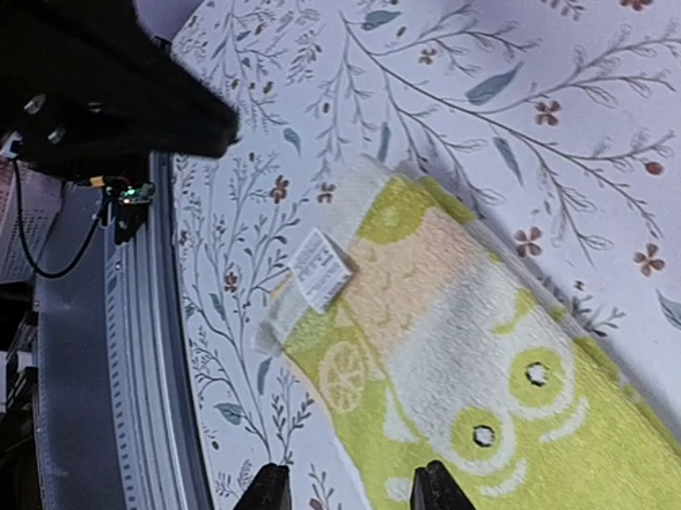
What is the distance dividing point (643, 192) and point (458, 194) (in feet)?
0.298

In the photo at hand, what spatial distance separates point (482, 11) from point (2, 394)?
1155 millimetres

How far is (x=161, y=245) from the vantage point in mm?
419

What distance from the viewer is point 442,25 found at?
246mm

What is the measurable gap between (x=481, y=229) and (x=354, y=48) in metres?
0.167

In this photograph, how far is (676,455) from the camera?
0.416 feet

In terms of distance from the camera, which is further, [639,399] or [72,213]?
[72,213]

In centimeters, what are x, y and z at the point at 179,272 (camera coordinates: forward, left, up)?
(38.7, 14.1, -1.6)

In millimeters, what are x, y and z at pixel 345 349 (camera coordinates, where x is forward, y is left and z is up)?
(232, -3, -48)

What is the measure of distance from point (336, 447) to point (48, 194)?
74.7 cm

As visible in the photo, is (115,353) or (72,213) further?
(72,213)

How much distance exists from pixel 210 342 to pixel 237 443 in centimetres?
8.0

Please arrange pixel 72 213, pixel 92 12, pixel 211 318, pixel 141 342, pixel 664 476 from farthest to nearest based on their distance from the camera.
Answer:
pixel 72 213, pixel 141 342, pixel 211 318, pixel 664 476, pixel 92 12

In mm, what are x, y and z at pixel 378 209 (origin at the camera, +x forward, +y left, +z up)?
(222, -18, 22)

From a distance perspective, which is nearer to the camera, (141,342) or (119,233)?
(141,342)

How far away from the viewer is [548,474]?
0.159 m

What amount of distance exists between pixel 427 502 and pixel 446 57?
23.0 cm

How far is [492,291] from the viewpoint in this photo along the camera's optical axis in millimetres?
189

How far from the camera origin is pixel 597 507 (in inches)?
5.59

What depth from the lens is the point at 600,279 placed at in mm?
167

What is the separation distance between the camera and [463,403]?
7.44 inches

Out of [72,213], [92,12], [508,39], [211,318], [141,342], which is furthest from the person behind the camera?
[72,213]

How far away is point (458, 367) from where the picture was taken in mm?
191
